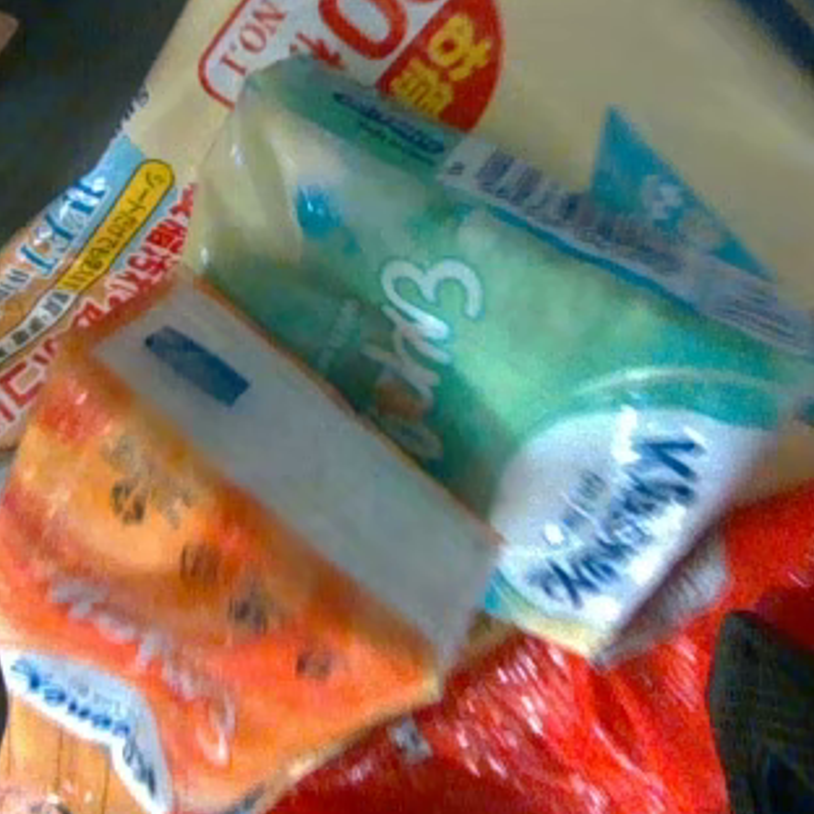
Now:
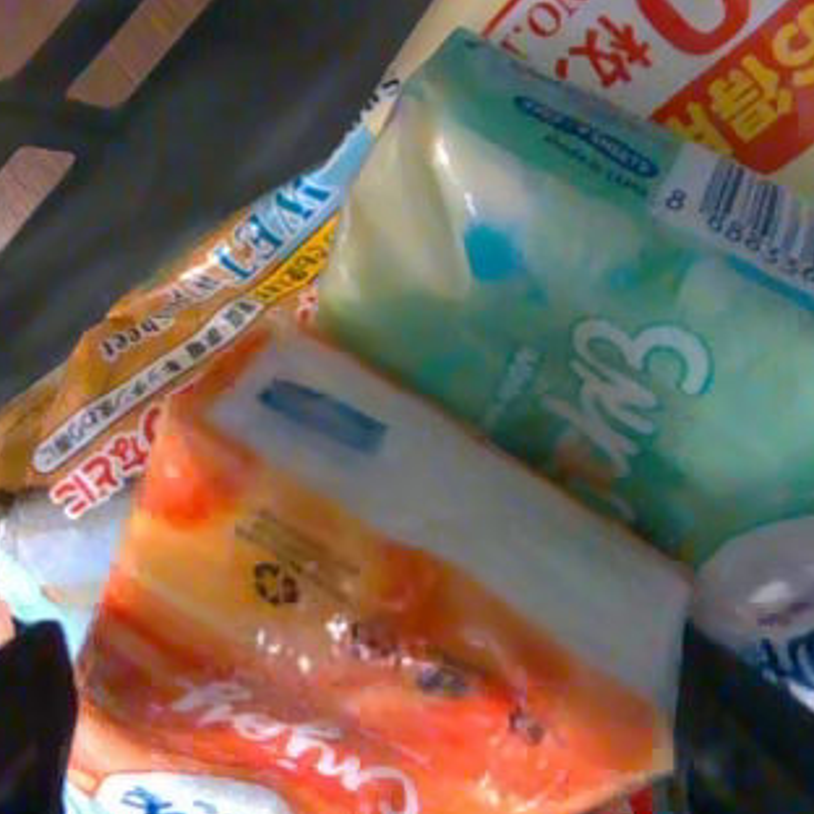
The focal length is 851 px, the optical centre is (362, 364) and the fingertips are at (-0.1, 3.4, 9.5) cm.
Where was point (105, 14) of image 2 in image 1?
out of view
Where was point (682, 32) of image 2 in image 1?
[361, 43]
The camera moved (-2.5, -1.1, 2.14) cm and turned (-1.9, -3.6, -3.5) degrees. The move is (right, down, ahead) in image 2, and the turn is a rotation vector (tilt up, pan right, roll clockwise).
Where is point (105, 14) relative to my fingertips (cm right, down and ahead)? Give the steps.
Match in image 1: out of view, so can't triangulate
Estimated depth ≈ 11.4 cm
Right of the camera = (x - centre x) · depth / focal length = (105 - 362) · 11.4 / 851 = -3.4 cm
Down from the camera = (y - centre y) · depth / focal length = (14 - 364) · 11.4 / 851 = -4.7 cm
From the fingertips = (right, down, depth) - fingertips = (-3.4, -4.7, 11.4) - (-0.1, 3.4, 9.5) = (-3.3, -8.1, 1.9) cm
Between the fingers? no
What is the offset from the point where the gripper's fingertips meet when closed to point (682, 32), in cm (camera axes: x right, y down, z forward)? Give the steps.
Match in image 1: (361, 43)
Lens distortion: small
Without the rotation = (361, 43) rotated by (1.9, 3.6, 3.5) degrees = (436, 12)
Parallax in x = 436 - 682 = -246 px
Pixels from centre = 436 - 362 = 74 px
Depth = (focal length · move right - pixels from centre · move ahead) / parallax = (851 · (-2.5) - 74 · 2.14) / (-246) = (-2127.5 - 158.36) / (-246) = -2285.86 / (-246) = 9.3 cm
Right of the camera = (x - centre x) · depth / focal length = (682 - 362) · 9.3 / 851 = 3.5 cm
Down from the camera = (y - centre y) · depth / focal length = (32 - 364) · 9.3 / 851 = -3.6 cm
From the fingertips = (right, down, depth) - fingertips = (3.5, -3.6, 9.3) - (-0.1, 3.4, 9.5) = (3.6, -7.0, -0.2) cm
Between the fingers? no
